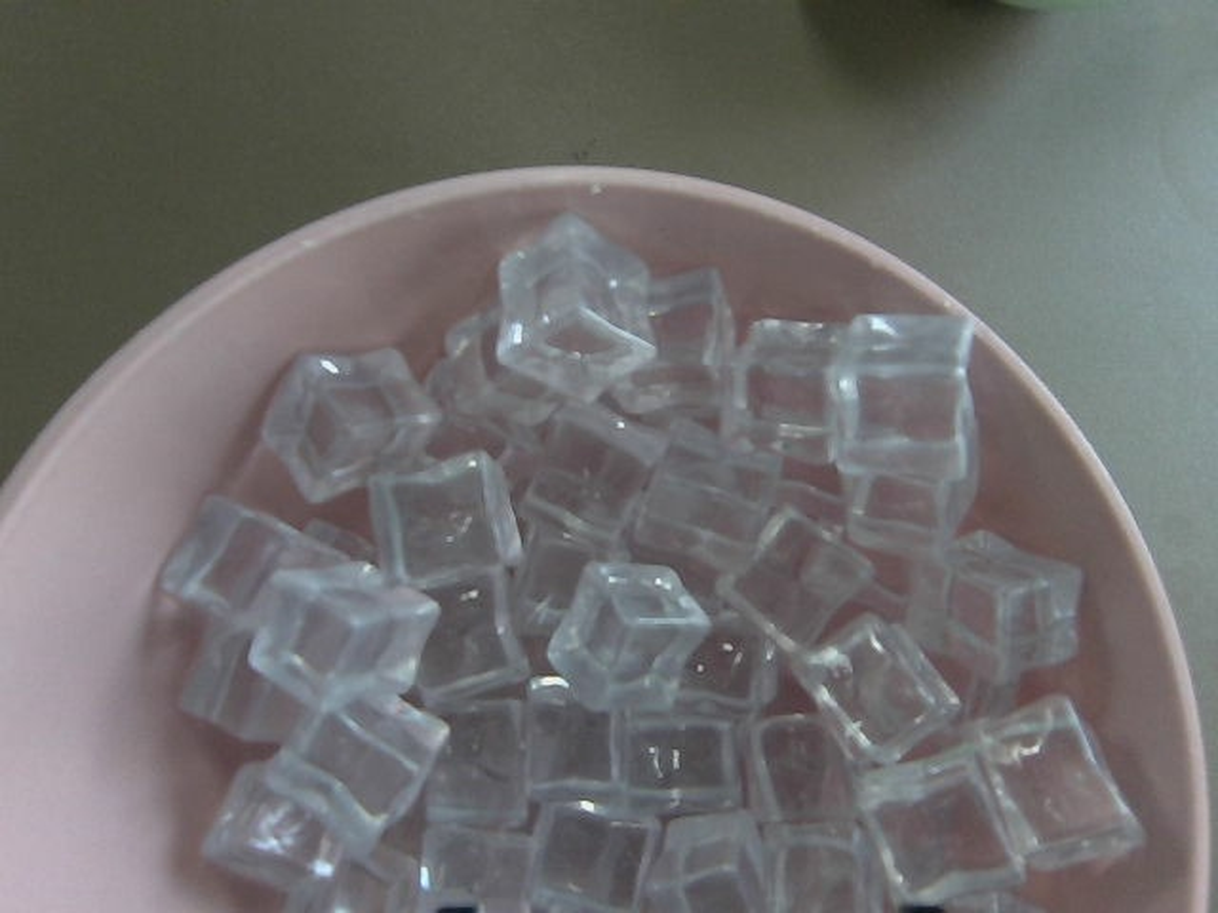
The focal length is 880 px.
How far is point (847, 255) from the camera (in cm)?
15.9
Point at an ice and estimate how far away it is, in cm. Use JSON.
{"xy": [349, 413], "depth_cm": 16.8}
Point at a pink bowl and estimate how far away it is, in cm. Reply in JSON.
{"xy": [117, 780], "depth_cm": 16.0}
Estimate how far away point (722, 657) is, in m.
0.187
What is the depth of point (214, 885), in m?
0.171
